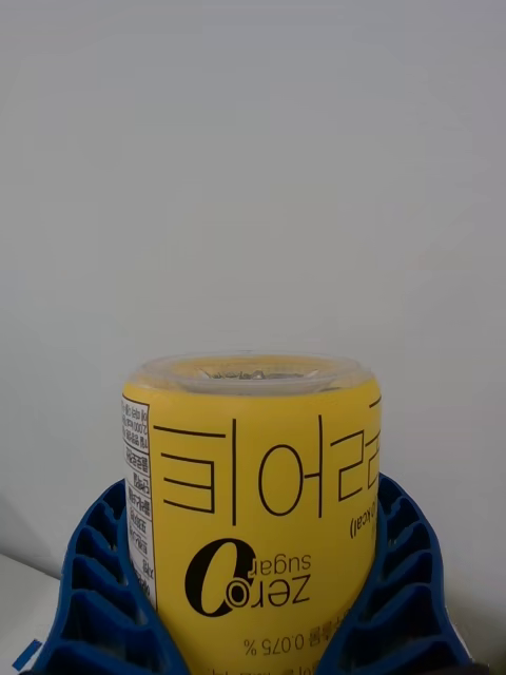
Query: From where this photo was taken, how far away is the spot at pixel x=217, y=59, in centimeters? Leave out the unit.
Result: 25.0
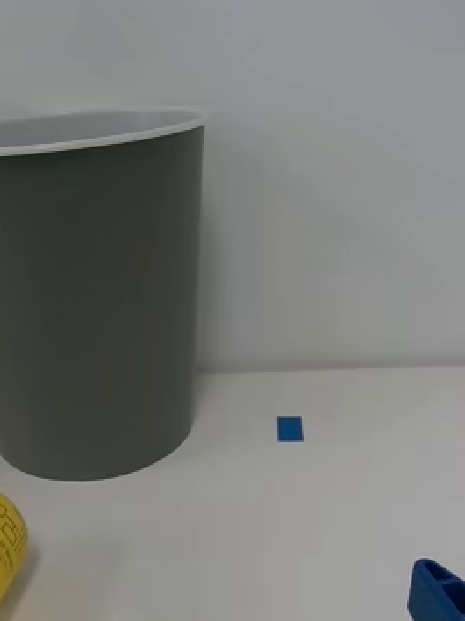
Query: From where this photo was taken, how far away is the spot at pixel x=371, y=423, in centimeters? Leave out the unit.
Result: 53.9
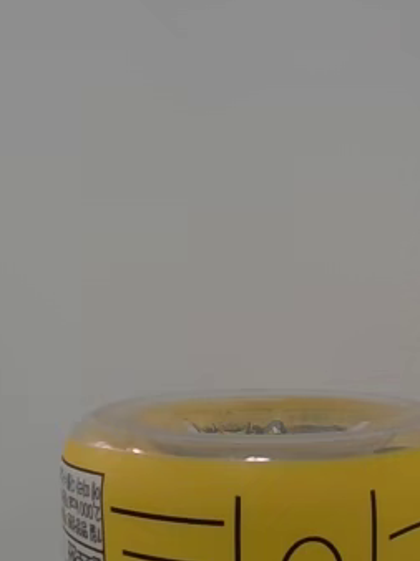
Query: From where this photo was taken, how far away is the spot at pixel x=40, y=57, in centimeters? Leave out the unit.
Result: 23.3
